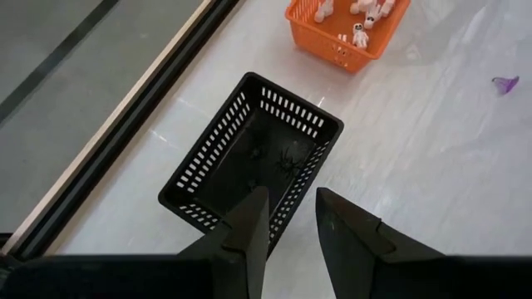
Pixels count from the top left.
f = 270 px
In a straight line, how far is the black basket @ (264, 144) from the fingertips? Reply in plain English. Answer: Straight-line range from the fingertips to the black basket @ (264, 144): 199 mm.
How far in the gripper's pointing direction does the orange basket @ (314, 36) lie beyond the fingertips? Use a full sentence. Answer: In the gripper's forward direction, the gap from the tips to the orange basket @ (314, 36) measures 228 mm.
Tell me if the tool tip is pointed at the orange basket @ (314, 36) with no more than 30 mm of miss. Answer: No.
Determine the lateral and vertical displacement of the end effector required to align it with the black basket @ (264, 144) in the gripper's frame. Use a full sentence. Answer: To line the gripper up with the black basket @ (264, 144) in its own frame, it should move 15 mm to the left and 40 mm down.
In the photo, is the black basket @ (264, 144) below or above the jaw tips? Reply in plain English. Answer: In the photo, the black basket @ (264, 144) is above the jaw tips.
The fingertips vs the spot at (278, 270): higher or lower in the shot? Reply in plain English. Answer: The fingertips are higher in the shot.
